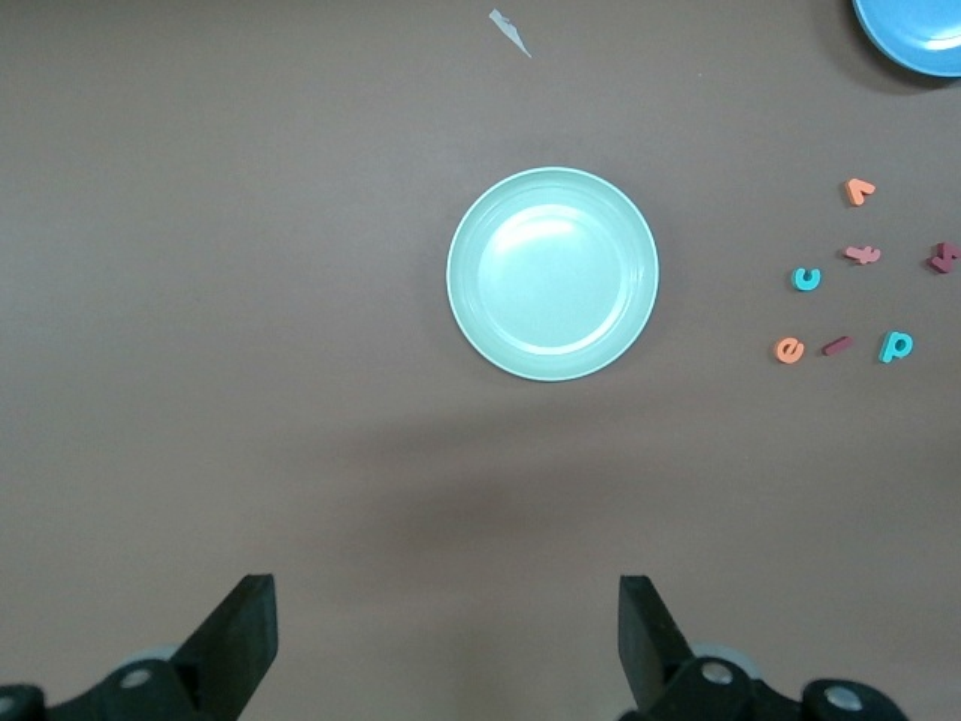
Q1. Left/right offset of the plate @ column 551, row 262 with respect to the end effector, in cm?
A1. 7.3 centimeters right

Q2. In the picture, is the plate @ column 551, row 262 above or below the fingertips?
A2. Above

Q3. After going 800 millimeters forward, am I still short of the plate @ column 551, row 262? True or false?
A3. False

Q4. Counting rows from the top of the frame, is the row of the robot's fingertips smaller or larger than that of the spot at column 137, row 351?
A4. Larger

